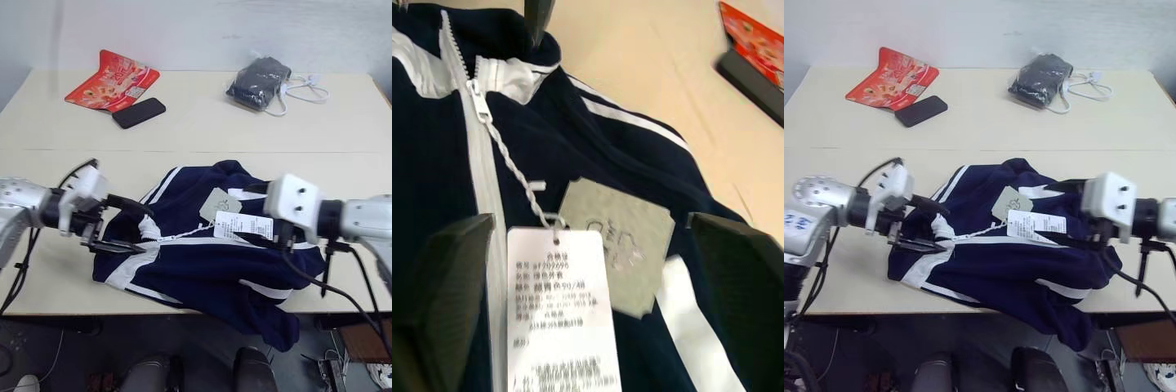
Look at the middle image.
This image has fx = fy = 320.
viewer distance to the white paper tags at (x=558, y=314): 14 cm
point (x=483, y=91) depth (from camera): 19 cm
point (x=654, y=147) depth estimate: 25 cm
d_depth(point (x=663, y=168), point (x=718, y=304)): 16 cm
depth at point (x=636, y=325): 16 cm
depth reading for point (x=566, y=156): 20 cm
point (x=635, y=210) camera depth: 19 cm
